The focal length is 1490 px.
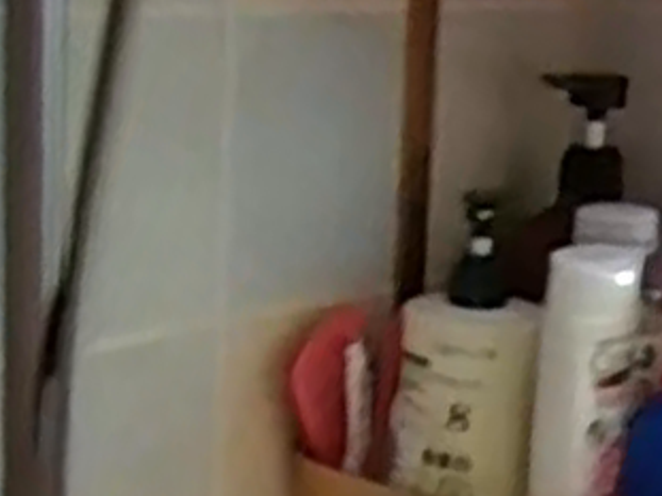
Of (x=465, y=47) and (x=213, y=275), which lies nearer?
(x=213, y=275)

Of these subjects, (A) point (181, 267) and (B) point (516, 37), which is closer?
(A) point (181, 267)

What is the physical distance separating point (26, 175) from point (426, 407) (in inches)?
10.38

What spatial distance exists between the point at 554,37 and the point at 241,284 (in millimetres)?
257

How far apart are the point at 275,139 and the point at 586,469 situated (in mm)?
214

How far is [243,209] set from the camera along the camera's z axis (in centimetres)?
71.9

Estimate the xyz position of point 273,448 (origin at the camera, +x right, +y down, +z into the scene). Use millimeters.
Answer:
(-30, 104, 775)

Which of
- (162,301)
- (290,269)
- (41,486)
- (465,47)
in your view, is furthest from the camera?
(465,47)

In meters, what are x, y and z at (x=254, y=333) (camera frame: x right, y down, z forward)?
(-0.038, 0.043, 0.746)

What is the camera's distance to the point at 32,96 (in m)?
0.567

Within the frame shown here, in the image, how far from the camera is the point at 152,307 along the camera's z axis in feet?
2.150

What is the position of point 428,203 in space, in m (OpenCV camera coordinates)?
(0.054, -0.025, 0.837)

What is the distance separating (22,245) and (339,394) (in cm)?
21.9

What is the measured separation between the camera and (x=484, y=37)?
0.836 meters

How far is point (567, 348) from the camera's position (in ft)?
2.301

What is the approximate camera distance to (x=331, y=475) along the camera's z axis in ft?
2.467

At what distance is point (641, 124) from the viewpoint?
0.906 meters

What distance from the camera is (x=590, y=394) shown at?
2.312ft

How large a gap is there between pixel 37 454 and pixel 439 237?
12.41 inches

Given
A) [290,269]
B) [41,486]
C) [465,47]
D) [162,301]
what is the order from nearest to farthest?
[41,486] < [162,301] < [290,269] < [465,47]

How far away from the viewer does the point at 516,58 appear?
85.4cm

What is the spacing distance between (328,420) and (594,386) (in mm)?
132
